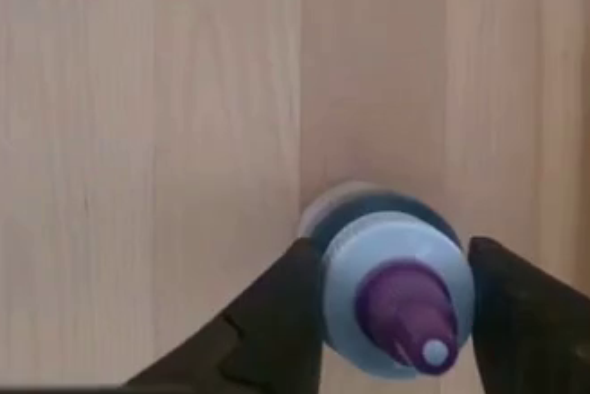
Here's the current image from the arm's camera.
Should a planner that only sees the left half of the picture be able to grasp the cap at [407, 319]?

no

Is a rightward sweep from the image centre the one that risks meeting the cap at [407, 319]?

yes

